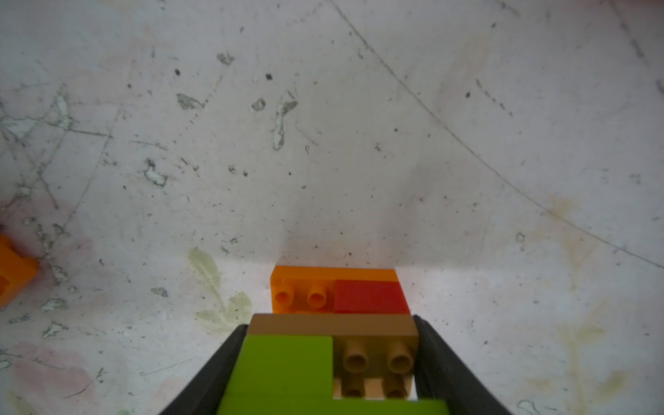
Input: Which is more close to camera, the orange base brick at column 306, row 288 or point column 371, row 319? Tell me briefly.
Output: Point column 371, row 319 is closer.
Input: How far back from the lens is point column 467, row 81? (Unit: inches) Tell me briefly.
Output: Its depth is about 3.7 inches.
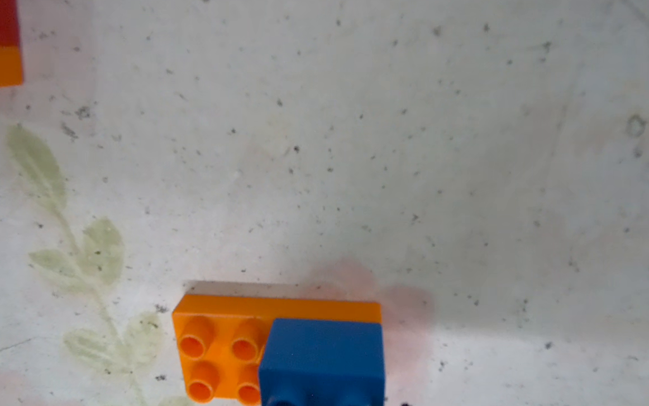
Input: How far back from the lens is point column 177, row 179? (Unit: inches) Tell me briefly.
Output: Its depth is about 4.2 inches.
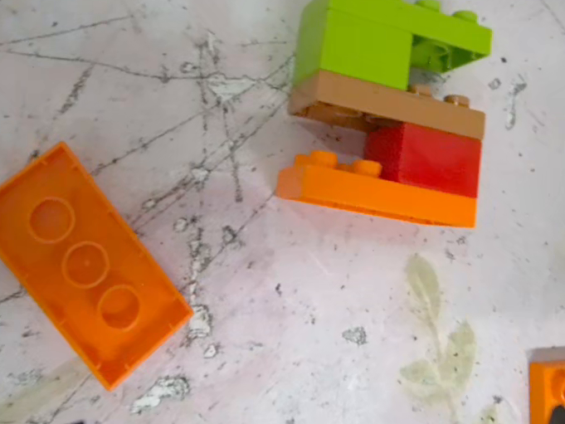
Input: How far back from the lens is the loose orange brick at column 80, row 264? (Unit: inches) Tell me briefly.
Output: Its depth is about 6.8 inches.
